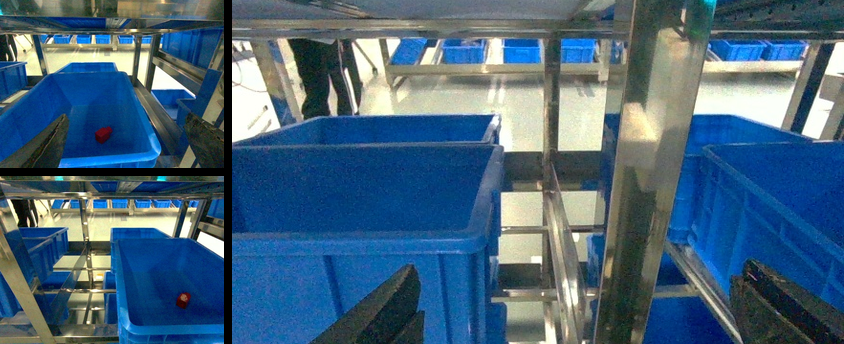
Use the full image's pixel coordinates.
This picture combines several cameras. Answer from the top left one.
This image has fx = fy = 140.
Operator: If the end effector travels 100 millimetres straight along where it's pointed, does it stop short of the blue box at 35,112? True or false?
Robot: true
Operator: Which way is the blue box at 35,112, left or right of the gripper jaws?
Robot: left
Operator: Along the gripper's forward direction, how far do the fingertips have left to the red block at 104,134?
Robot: 241 millimetres
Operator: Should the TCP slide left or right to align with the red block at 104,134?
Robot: left
